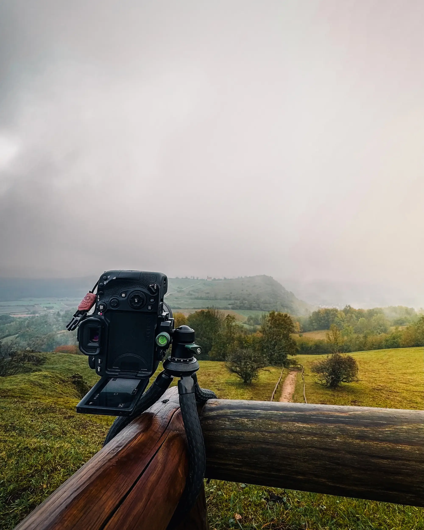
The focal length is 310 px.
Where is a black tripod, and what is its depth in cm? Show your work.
Position in the image: (187, 408)
Edge pixels: (176, 329), (179, 520)
Span in pixels = sqrt((179 - 176)^2 + (520 - 329)^2) = 191 px
Actual span ≈ 25.0 cm
Depth = focal length * actual span / span in pixels = 310 * 25.0 / 191 = 40.6 cm
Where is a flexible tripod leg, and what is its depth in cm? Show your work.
Position in the image: (141, 404)
Edge pixels: (103, 445), (170, 375)
Span in pixels = sqrt((170 - 103)^2 + (445 - 375)^2) = 97 px
Actual span ≈ 13.5 cm
Depth = focal length * actual span / span in pixels = 310 * 13.5 / 97 = 43.1 cm
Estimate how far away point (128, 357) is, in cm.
43.9
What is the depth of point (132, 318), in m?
0.44
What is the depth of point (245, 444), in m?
0.43
